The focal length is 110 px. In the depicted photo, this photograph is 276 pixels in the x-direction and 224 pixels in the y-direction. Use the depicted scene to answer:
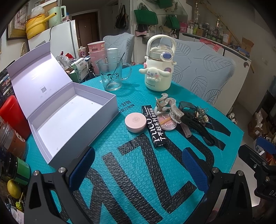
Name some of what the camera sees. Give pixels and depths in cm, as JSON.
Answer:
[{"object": "teal bubble-wrap mat", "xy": [138, 172], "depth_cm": 18.0}]

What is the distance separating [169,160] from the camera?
0.641 feet

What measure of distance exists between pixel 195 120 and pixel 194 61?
1.136ft

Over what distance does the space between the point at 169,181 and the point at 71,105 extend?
0.365 metres

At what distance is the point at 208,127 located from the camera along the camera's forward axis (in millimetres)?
246

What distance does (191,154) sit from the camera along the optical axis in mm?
89

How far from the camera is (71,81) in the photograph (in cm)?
32.4

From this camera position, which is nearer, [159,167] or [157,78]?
[159,167]

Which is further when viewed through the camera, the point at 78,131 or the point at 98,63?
the point at 98,63

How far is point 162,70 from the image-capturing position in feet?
0.956

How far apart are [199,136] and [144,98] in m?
0.203

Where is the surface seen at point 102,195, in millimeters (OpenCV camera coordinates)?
(-63, 144, 145)

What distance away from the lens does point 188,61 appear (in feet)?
1.410

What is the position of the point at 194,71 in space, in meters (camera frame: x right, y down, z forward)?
(0.271, -0.210, 0.414)

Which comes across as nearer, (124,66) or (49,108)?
(49,108)

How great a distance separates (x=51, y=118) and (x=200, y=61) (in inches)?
25.88

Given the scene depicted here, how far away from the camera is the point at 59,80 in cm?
29.2

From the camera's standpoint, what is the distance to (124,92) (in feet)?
1.188
